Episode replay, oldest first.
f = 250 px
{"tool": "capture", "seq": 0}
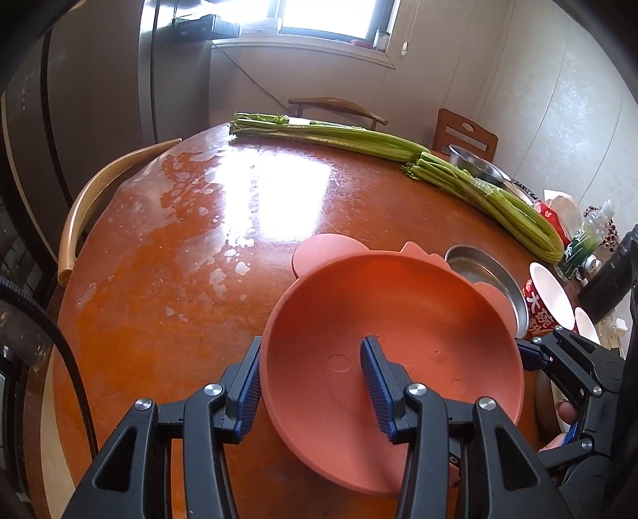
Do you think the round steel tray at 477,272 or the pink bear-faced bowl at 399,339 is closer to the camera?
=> The pink bear-faced bowl.
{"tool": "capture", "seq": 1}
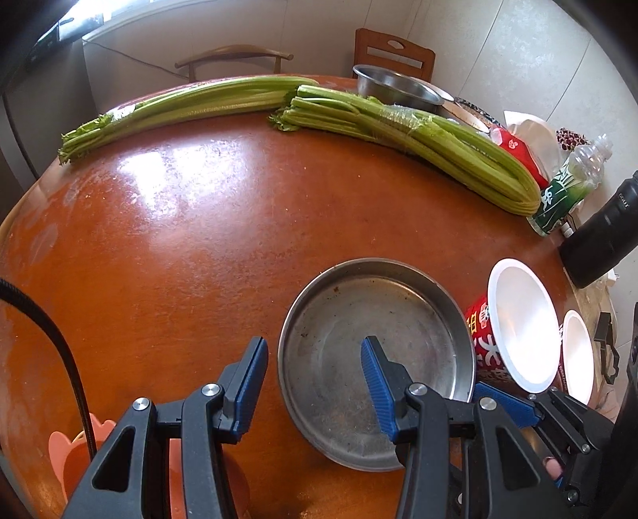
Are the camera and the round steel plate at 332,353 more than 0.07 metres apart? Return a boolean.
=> True
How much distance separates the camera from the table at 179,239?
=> 0.173 metres.
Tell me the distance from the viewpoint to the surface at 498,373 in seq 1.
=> 0.127 metres.
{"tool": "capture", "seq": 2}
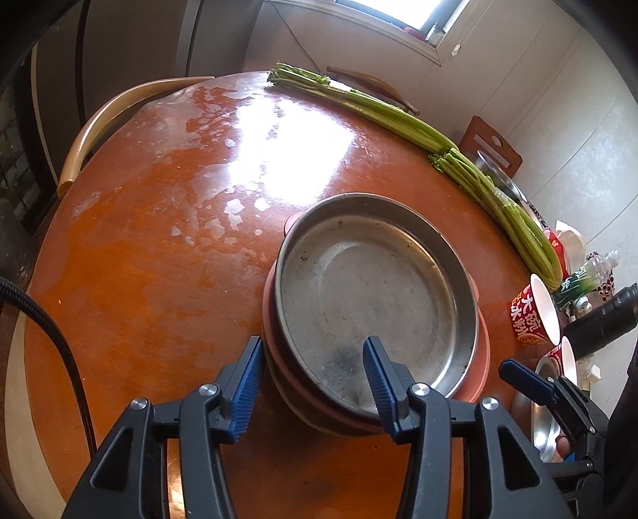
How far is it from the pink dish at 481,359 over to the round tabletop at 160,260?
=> 0.228 metres.
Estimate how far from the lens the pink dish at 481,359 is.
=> 0.133 metres.
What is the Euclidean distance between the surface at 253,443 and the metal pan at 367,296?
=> 0.111 metres.
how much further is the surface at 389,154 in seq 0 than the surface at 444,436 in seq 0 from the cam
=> 0.379 metres.
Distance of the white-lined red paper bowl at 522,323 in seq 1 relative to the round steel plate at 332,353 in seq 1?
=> 0.187 metres.
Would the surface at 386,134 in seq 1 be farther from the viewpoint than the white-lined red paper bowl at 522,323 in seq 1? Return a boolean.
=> True
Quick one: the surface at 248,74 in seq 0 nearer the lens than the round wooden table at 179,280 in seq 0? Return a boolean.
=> False
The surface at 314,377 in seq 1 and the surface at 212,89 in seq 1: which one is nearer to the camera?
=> The surface at 314,377 in seq 1.
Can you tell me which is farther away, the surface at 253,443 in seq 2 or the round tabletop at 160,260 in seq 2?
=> The round tabletop at 160,260 in seq 2.
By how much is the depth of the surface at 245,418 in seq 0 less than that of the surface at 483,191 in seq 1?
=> 0.191 metres.
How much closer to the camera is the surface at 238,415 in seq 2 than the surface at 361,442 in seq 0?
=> 0.033 metres.
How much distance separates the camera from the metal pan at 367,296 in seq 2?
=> 0.148 metres.
